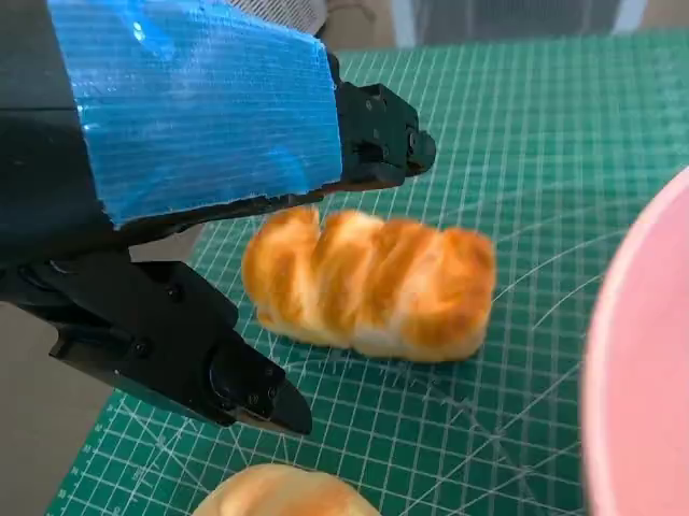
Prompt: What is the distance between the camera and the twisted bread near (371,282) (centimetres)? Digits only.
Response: 16.8

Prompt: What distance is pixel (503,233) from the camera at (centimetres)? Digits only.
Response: 21.3

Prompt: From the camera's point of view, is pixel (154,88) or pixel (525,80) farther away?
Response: pixel (525,80)

